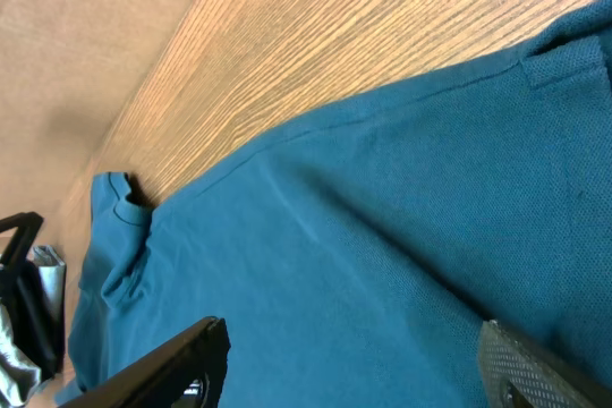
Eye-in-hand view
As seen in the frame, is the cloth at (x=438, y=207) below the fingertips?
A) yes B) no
B)
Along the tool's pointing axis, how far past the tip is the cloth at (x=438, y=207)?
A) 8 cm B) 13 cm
A)
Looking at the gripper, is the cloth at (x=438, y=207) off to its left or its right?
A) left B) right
B)
